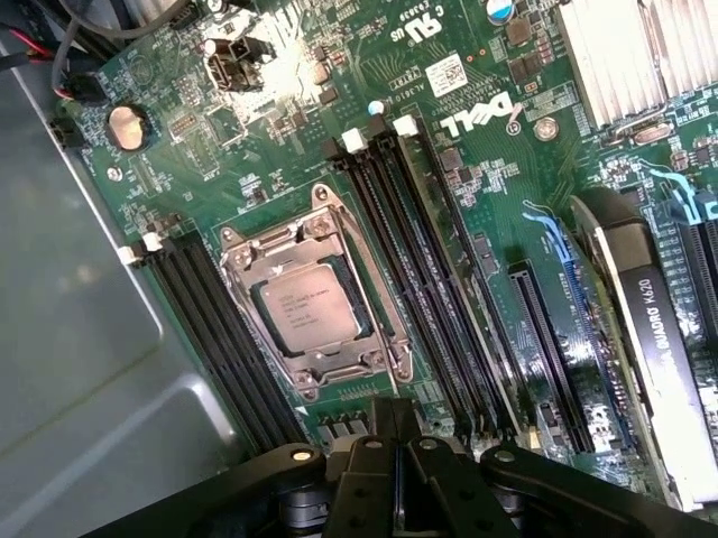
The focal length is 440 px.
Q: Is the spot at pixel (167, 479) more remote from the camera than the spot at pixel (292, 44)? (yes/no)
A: Yes
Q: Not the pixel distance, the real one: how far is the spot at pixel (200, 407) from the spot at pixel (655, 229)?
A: Approx. 24.6 cm
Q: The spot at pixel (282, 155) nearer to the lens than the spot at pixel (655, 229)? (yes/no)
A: No
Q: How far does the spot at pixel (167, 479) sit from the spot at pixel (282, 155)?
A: Approx. 17.5 cm
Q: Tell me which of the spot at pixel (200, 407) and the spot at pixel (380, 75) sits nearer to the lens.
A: The spot at pixel (380, 75)
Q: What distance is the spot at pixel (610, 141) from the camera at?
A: Approx. 15.4 cm
